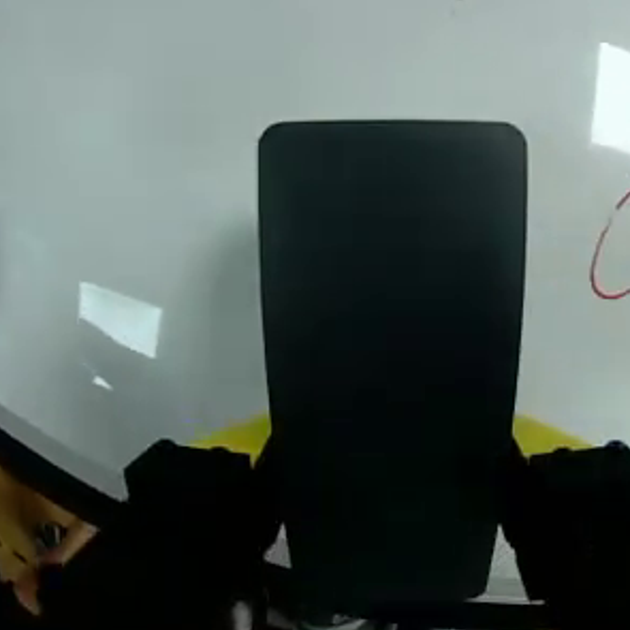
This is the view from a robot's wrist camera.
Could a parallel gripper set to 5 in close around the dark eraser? Yes.
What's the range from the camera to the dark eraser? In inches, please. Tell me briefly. Depth: 3.2 in.
